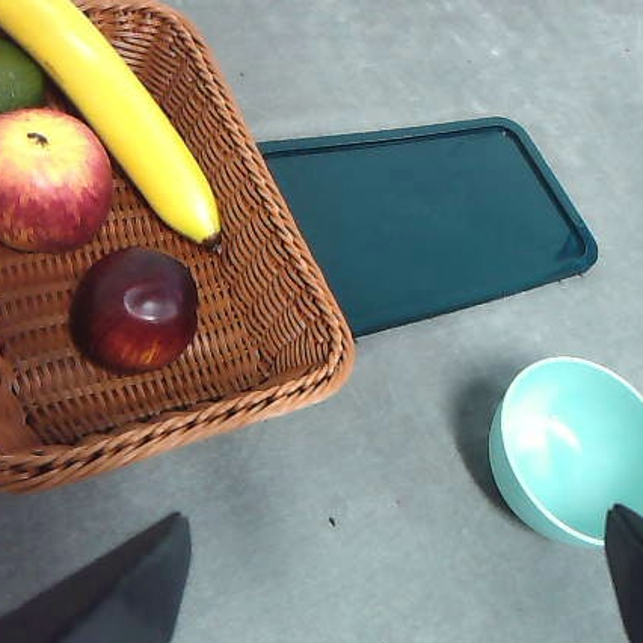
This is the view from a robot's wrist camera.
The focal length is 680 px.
(1) If only the right half of the picture were kept, would the bowl at pixel (x=584, y=449) be cropped out?
Solution: no
(2) If the hand sits mid-frame, which side of it, left or right, has more room to spare because of the plum?
Solution: right
(3) Scanning this image right to left, as in Arabic, would you reach the banana before or after the centre?
Solution: after
